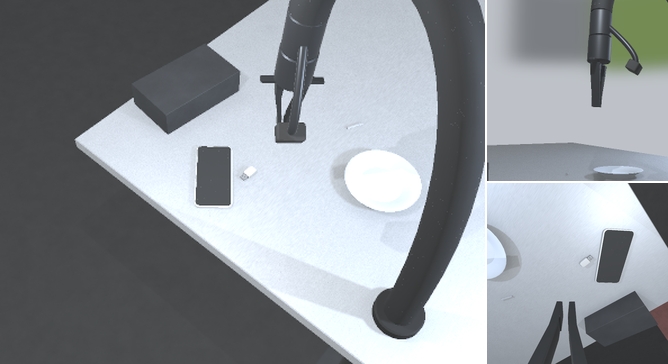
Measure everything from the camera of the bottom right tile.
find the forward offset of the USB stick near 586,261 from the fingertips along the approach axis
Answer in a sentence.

For the fingertips to be even with the USB stick near 586,261, the arm must advance 7.9 inches.

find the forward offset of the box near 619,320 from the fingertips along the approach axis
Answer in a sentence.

For the fingertips to be even with the box near 619,320, the arm must advance 6.4 inches.

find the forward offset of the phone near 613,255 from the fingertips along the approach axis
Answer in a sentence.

For the fingertips to be even with the phone near 613,255, the arm must advance 8.0 inches.

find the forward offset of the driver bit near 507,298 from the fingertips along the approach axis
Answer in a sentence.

For the fingertips to be even with the driver bit near 507,298, the arm must advance 8.0 inches.

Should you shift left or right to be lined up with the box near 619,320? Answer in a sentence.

Compared with the jaws, the box near 619,320 is off to the right.

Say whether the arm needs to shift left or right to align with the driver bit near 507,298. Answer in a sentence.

The driver bit near 507,298 is positioned to the gripper's left.

